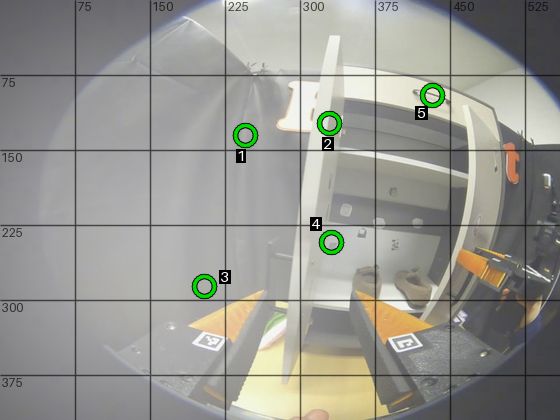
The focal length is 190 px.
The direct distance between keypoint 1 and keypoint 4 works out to 61.0 cm.
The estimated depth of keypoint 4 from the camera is 67.8 cm.
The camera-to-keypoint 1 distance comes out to 72.2 cm.
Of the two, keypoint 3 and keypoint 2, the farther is keypoint 3.
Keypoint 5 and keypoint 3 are 98.6 cm apart.
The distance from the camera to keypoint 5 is 27.1 cm.
